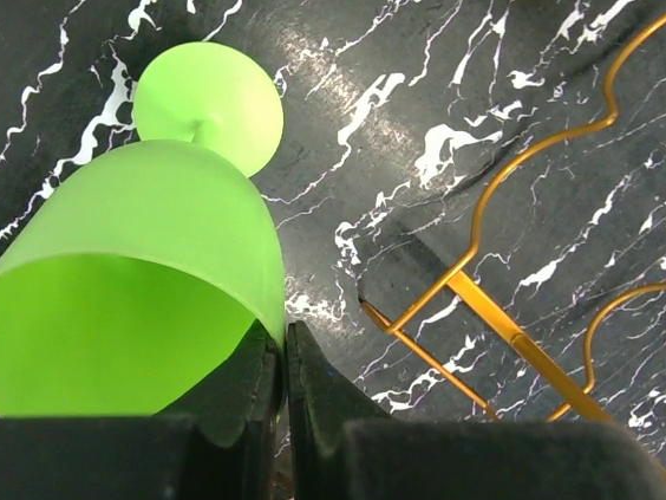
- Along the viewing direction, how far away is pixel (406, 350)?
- 0.377m
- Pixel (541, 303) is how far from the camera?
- 0.384m
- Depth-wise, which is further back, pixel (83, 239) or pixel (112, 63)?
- pixel (112, 63)
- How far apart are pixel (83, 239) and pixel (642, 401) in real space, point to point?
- 0.483m
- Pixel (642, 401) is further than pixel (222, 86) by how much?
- 0.205m
